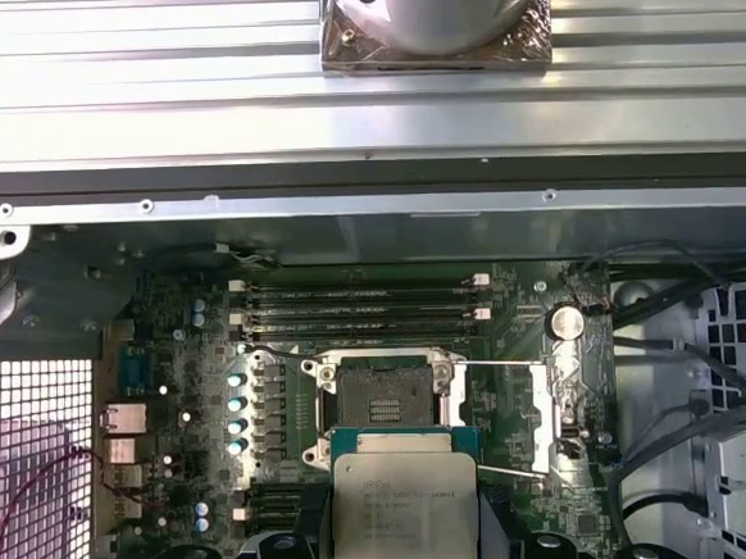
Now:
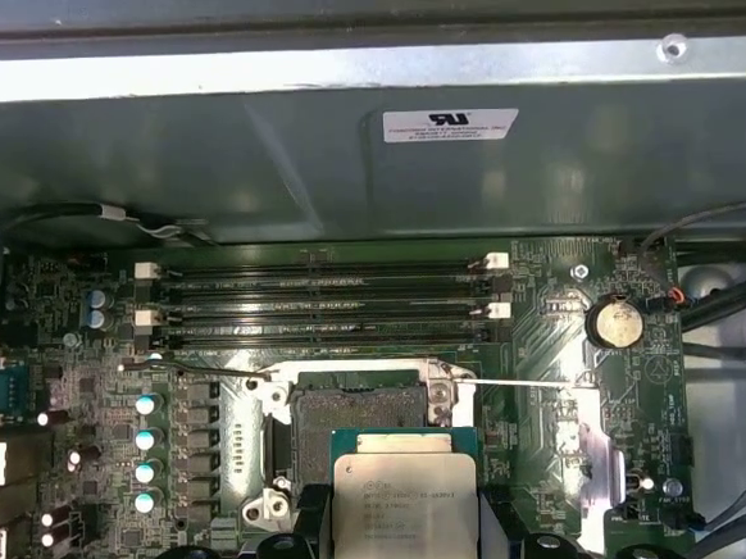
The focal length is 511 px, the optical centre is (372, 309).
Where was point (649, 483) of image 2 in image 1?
[586, 434]
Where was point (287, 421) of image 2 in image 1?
[334, 391]
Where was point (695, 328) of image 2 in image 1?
[625, 326]
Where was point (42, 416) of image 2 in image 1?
[163, 387]
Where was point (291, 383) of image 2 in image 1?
[336, 365]
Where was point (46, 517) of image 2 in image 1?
[167, 458]
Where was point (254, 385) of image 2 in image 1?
[310, 366]
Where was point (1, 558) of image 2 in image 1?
[138, 485]
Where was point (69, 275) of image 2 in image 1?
[176, 288]
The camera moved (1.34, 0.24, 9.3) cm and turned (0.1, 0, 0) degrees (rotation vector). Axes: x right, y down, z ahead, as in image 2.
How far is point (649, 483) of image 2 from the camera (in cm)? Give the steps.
In image 1: (586, 434)
Lens distortion: small
Without the rotation = (586, 434) rotated by (-0.1, 0, 0) degrees = (586, 435)
Parallax in x = 586 - 649 = -63 px
Pixels from centre = 586 - 372 = 214 px
Depth = (focal length · move right - pixels from centre · move ahead) / parallax = (511 · 1.34 - 214 · 9.3) / (-63) = (684.74 - 1990.2) / (-63) = -1305.46 / (-63) = 20.7 cm
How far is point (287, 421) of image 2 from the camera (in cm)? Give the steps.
In image 1: (334, 391)
Lens distortion: small
Without the rotation = (334, 391) rotated by (-0.1, 0, 0) degrees = (334, 392)
Parallax in x = 334 - 287 = 47 px
Pixels from centre = 334 - 372 = -38 px
Depth = (focal length · move right - pixels from centre · move ahead) / parallax = (511 · 1.34 - (-38) · 9.3) / 47 = (684.74 - (-353.4)) / 47 = 1038.14 / 47 = 22.1 cm
